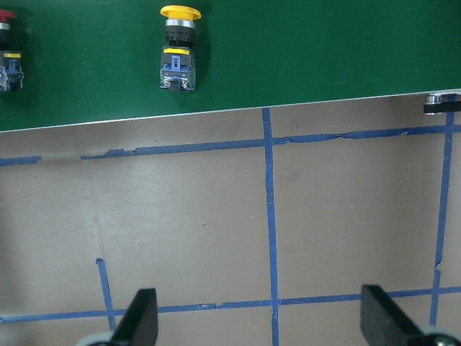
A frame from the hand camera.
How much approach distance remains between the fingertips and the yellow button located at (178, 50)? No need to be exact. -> approx. 7 inches
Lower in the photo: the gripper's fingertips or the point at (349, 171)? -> the gripper's fingertips
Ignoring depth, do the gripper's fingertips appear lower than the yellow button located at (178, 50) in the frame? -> yes
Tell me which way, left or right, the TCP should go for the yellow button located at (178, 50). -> left
